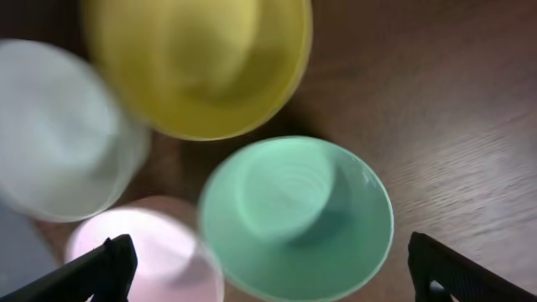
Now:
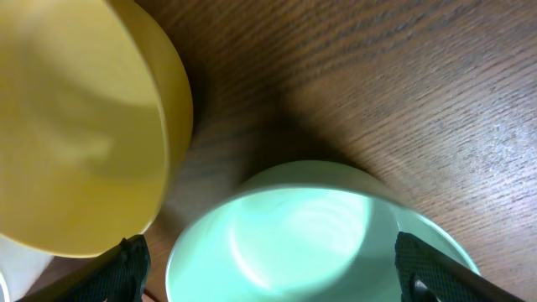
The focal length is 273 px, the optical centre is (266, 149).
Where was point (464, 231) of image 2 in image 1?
[461, 161]
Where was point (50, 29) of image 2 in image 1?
out of view
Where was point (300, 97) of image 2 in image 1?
[365, 55]
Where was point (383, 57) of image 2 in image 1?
[422, 33]
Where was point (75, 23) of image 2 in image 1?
out of view
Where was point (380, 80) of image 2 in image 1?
[418, 48]
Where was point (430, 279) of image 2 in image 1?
on the gripper
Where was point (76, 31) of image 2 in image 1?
out of view
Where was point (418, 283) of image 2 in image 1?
on the gripper
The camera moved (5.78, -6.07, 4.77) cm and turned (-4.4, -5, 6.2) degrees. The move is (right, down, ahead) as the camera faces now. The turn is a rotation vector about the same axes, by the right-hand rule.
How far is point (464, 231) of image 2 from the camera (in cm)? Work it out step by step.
Match in image 1: (461, 161)
Lens distortion: small
Without the rotation = (461, 161) rotated by (4.4, 5, -6.2) degrees = (499, 116)
Parallax in y = 116 - 231 = -115 px
Pixels from centre = 116 - 149 = -33 px
Depth = (focal length * move down - pixels from centre * move ahead) / parallax = (273 * (-6.07) - (-33) * 4.77) / (-115) = (-1657.11 - (-157.41)) / (-115) = -1499.7 / (-115) = 13.0 cm
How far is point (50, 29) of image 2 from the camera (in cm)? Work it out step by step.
Match in image 1: out of view, so can't triangulate
Depth by eye ~ 13.0 cm
